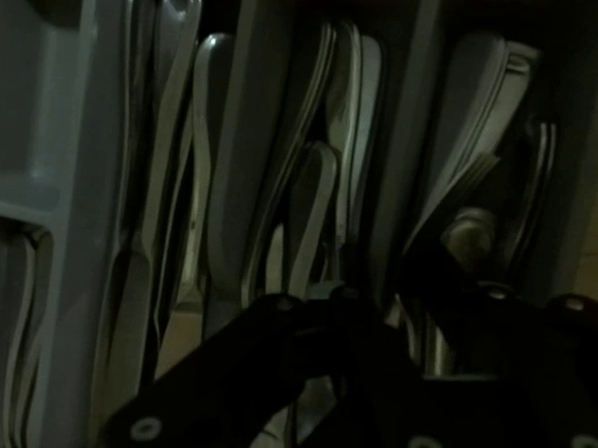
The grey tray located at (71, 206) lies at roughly 18.5 centimeters from the camera.
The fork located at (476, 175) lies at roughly 17.4 centimeters from the camera.
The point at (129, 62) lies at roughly 19.5 centimeters from the camera.
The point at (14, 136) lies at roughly 22.4 centimeters from the camera.
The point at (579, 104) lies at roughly 14.7 centimeters from the camera.
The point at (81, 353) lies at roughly 20.6 centimeters from the camera.
